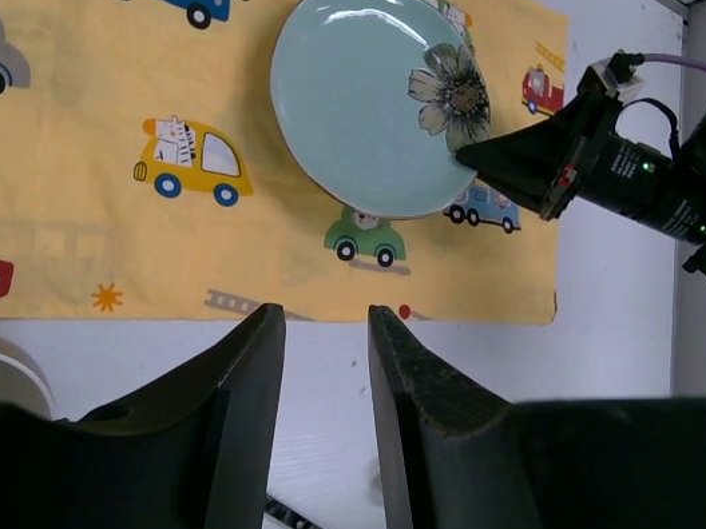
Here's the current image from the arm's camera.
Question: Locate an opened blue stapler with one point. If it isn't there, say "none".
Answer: none

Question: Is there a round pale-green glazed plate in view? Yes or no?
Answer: yes

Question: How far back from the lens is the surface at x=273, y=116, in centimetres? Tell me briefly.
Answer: Looks like 41.5cm.

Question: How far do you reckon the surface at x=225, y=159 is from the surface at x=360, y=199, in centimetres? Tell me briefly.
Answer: It's about 10.8cm.

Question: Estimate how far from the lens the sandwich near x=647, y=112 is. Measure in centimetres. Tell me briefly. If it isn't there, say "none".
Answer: none

